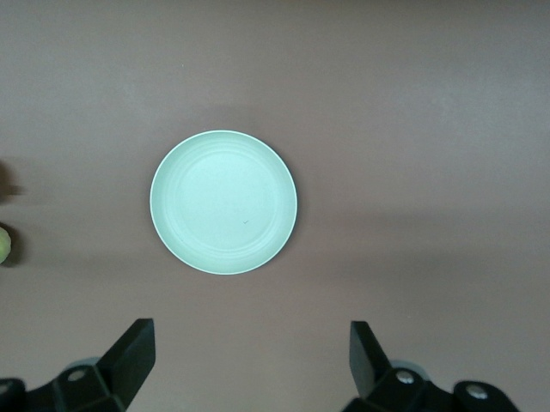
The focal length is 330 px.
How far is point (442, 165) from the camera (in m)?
0.528
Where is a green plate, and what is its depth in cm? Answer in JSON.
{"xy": [223, 202], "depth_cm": 53.2}
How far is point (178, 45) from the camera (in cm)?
49.3
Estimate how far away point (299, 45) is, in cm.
49.5
